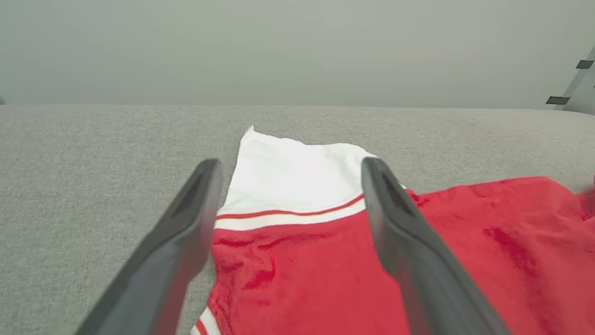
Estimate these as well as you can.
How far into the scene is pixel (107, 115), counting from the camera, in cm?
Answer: 35.1 cm
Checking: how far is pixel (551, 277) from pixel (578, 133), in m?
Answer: 0.372 m
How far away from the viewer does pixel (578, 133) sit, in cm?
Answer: 51.6 cm
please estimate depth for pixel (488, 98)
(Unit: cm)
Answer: 78.4 cm
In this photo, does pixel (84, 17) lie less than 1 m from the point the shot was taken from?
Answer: yep
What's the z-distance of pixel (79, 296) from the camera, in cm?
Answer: 19.8 cm
